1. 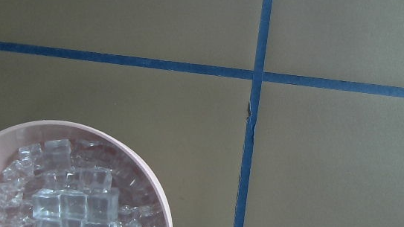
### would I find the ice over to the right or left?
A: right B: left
B

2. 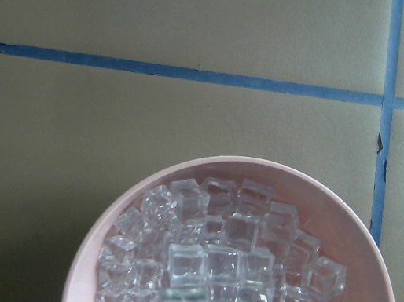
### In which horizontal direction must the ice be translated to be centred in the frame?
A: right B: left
B

